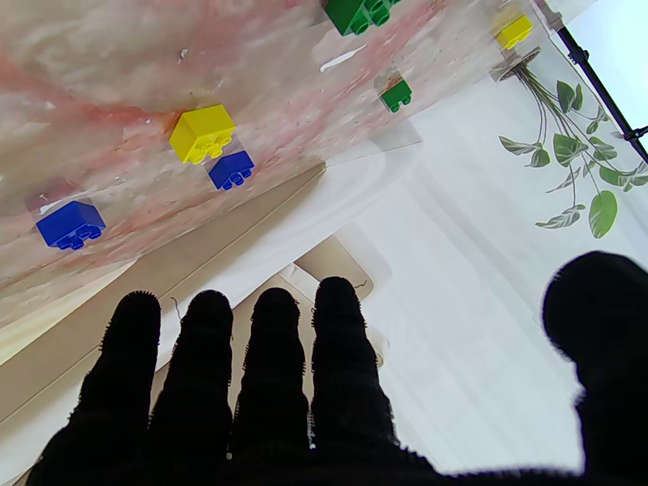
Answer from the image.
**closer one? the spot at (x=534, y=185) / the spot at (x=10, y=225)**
the spot at (x=10, y=225)

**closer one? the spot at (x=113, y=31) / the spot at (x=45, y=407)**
the spot at (x=113, y=31)

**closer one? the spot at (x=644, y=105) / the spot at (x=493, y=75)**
the spot at (x=493, y=75)

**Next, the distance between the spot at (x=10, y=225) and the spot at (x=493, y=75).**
approx. 98.3 centimeters

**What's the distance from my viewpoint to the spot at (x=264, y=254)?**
approx. 58.8 centimeters

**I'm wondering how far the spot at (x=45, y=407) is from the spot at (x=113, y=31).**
approx. 49.4 centimeters

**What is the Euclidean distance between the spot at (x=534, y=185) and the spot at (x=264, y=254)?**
approx. 66.7 centimeters

